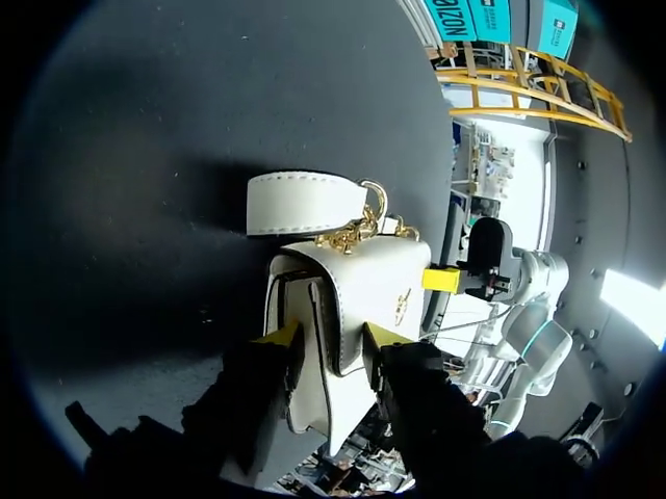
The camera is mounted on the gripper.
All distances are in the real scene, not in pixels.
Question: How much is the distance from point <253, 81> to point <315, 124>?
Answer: That's roughly 0.049m.

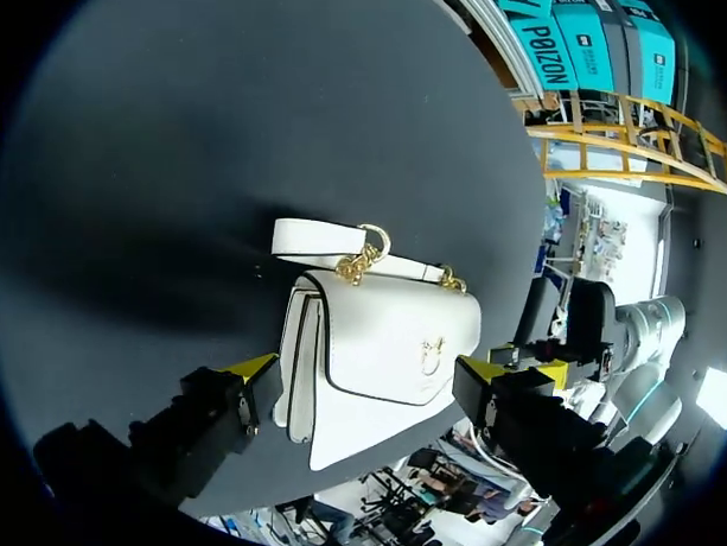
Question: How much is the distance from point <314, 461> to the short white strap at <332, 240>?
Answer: That's roughly 0.156m.

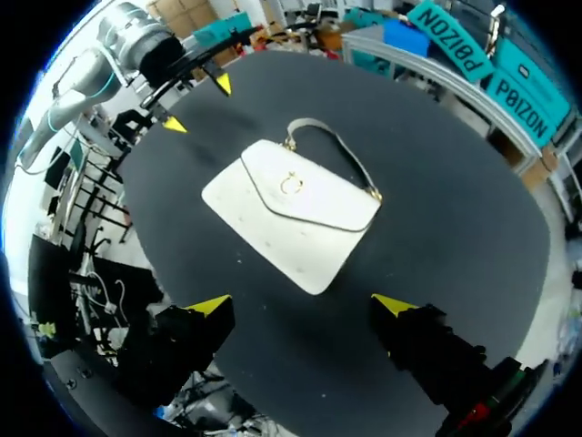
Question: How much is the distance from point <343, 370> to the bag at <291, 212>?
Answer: That's roughly 0.209m.

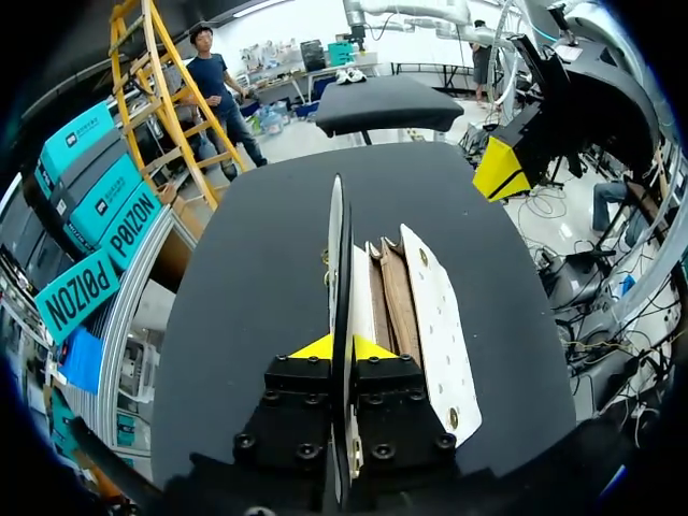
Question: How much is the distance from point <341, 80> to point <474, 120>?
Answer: That's roughly 2.076m.

